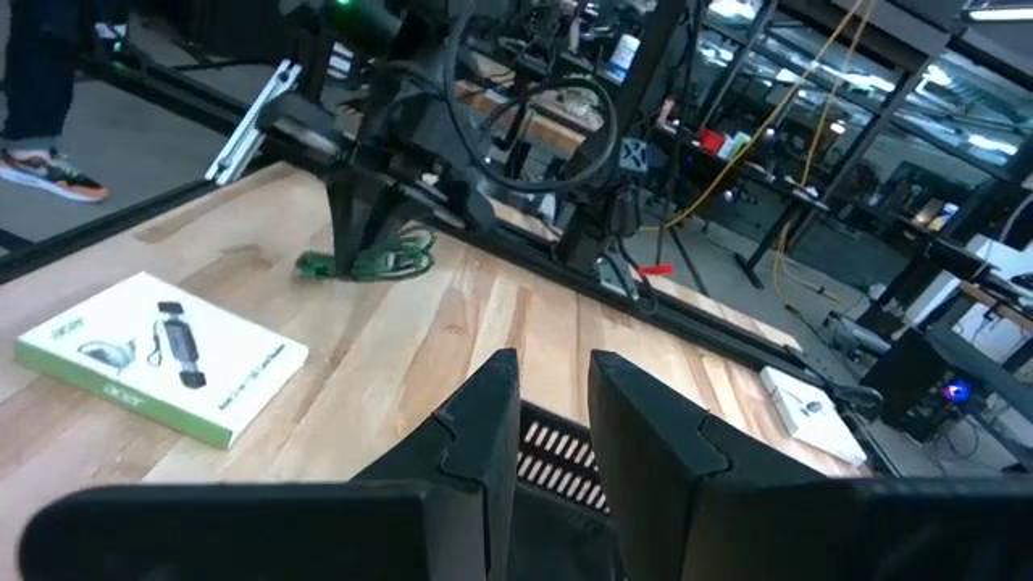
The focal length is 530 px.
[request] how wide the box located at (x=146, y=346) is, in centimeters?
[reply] It's about 11.7 cm across.
